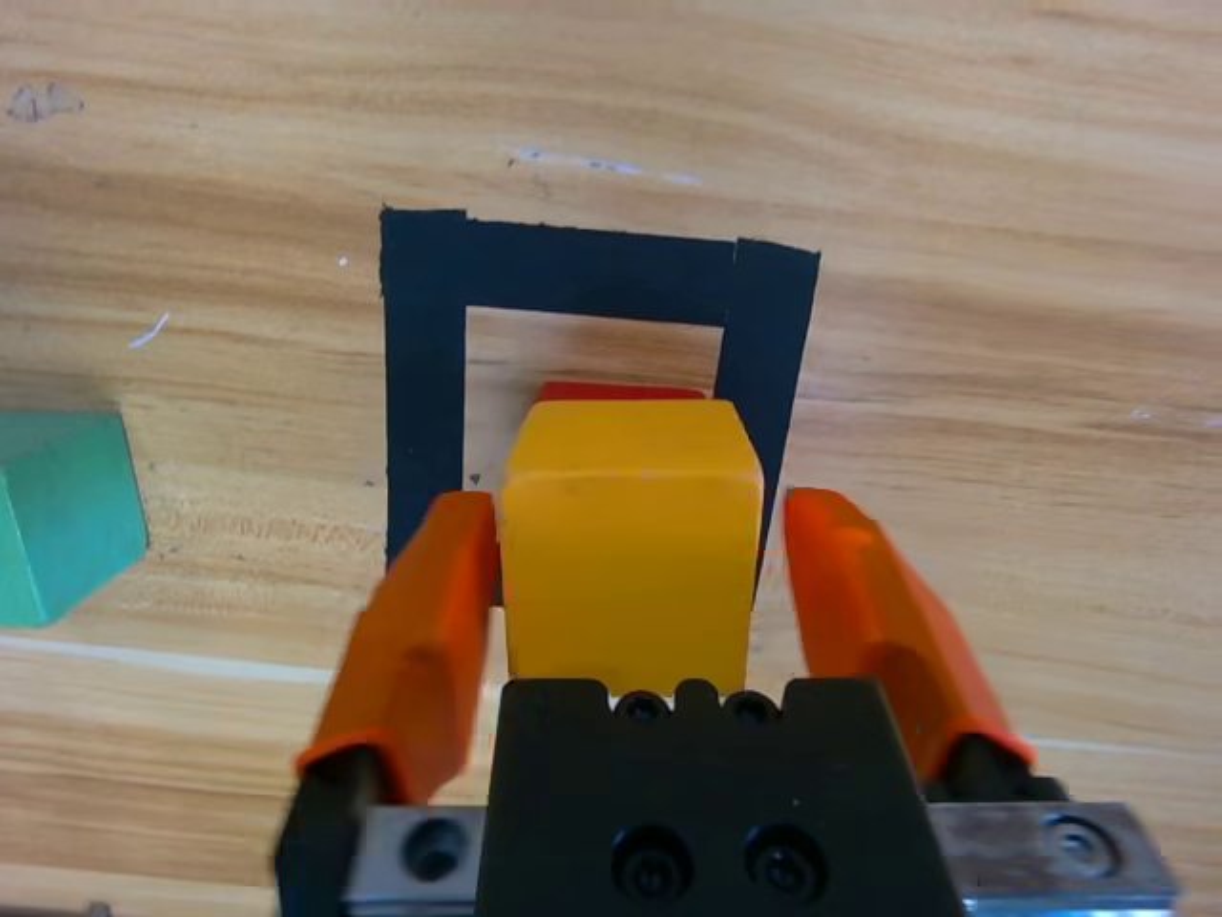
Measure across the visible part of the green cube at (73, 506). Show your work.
Real span ≈ 4.8 cm
Edges: (73, 413), (73, 606)
Apparent span = 606 − 413 = 193 px
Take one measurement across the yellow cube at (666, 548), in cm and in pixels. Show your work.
Real span ≈ 3.9 cm
Edges: (501, 548), (757, 548)
Apparent span = 757 − 501 = 256 px
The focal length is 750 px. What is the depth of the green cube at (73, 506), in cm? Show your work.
Distance = focal length × real span ÷ apparent span = 750 × 4.8 ÷ 193 = 18.7 cm
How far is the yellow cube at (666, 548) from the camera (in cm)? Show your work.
Distance = focal length × real span ÷ apparent span = 750 × 3.9 ÷ 256 = 11.4 cm
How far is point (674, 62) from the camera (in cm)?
16.0
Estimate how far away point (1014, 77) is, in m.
0.159
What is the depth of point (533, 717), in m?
0.079
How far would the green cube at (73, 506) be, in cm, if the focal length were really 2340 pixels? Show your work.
Distance = focal length × real span ÷ apparent span = 2340 × 4.8 ÷ 193 = 58.2 cm
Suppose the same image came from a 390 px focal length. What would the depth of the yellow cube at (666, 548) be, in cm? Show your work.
Distance = focal length × real span ÷ apparent span = 390 × 3.9 ÷ 256 = 5.9 cm
